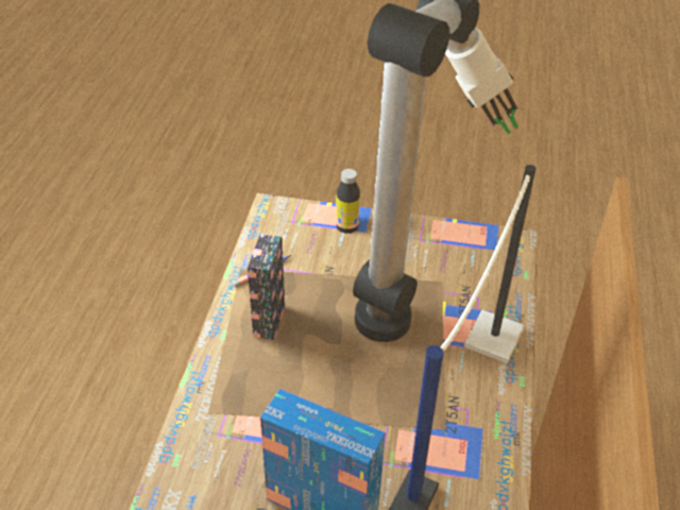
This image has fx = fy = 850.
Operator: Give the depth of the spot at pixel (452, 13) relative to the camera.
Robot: 4.6 ft.
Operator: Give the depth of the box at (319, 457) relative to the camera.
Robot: 3.8 ft.
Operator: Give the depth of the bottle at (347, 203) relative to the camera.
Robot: 5.6 ft.
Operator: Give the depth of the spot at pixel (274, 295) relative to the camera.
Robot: 4.9 ft.
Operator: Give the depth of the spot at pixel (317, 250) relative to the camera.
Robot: 5.7 ft.
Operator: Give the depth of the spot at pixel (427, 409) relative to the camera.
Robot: 3.7 ft.
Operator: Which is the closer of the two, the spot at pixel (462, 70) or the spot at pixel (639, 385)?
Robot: The spot at pixel (639, 385).
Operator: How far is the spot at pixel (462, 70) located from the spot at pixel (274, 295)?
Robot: 1.8 ft.
